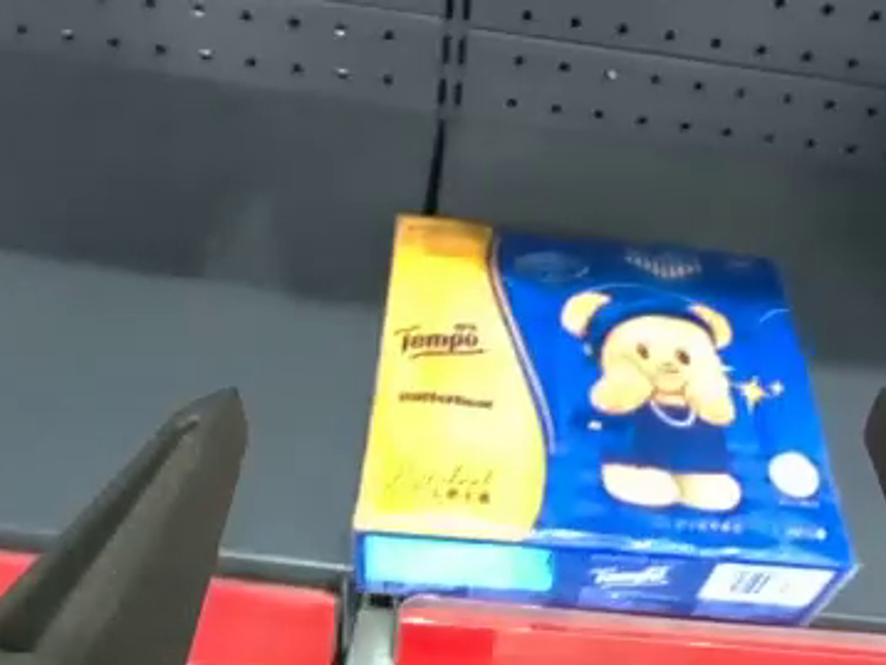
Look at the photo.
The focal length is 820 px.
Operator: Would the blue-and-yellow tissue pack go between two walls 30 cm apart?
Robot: yes
